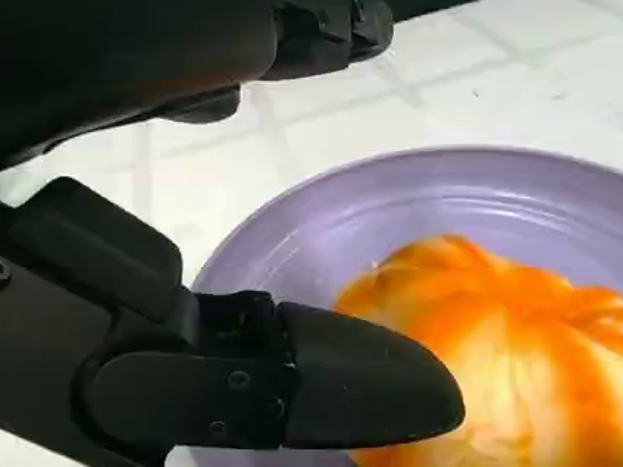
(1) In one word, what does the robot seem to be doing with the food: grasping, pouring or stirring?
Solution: Grasping
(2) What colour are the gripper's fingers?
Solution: The gripper's fingers are black.
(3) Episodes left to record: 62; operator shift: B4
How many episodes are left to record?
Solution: 62 episodes
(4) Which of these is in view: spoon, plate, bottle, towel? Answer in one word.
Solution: Plate
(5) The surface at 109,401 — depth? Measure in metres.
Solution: 0.088
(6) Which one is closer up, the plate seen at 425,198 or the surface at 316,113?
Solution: plate seen at 425,198
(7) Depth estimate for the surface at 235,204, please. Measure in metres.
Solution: 0.322
